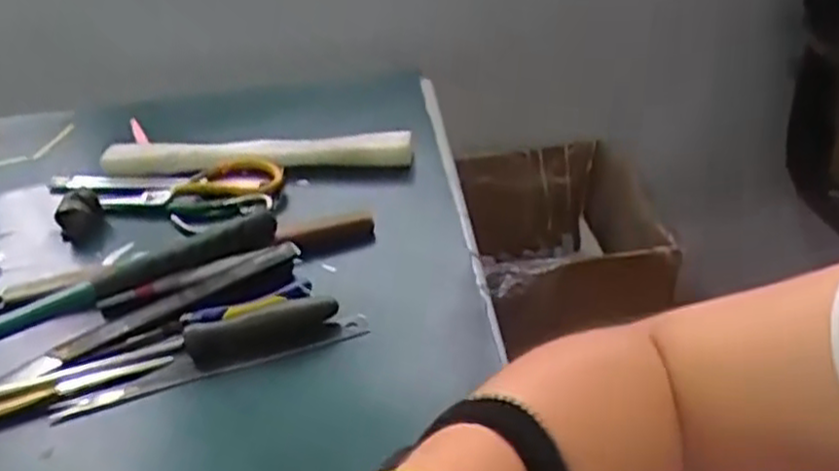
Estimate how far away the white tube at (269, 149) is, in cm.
71.0
